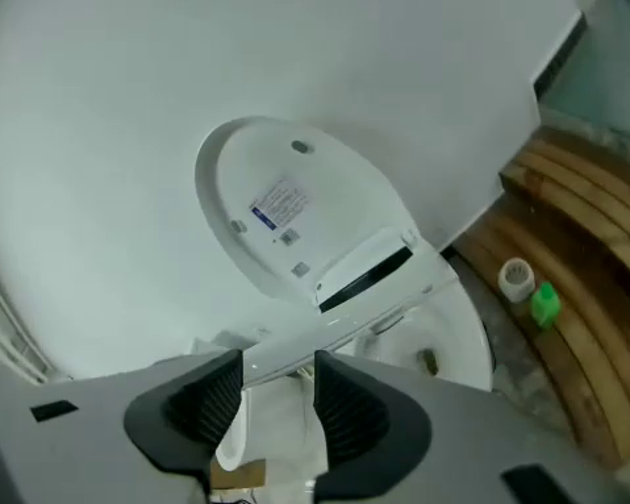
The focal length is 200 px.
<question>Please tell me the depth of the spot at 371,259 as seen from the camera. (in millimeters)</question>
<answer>524</answer>
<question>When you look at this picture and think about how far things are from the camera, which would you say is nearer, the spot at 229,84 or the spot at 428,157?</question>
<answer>spot at 229,84</answer>
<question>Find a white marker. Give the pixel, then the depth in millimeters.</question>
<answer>not in the image</answer>
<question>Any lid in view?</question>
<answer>yes</answer>
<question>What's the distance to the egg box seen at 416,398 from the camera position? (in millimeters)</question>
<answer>egg box not found</answer>
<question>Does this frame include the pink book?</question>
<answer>no</answer>
